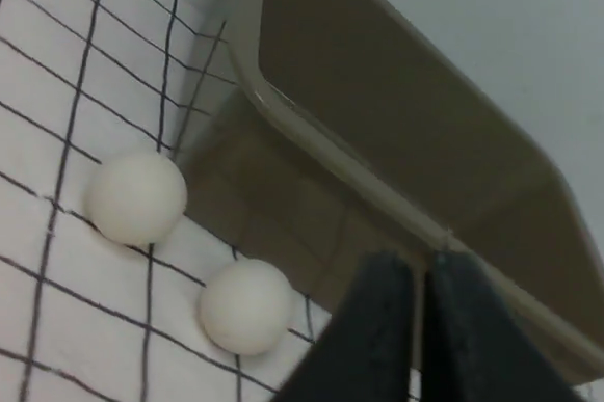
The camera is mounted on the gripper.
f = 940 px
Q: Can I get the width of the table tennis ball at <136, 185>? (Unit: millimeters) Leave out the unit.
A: 41
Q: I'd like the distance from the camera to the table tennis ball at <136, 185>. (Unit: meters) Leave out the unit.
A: 0.395
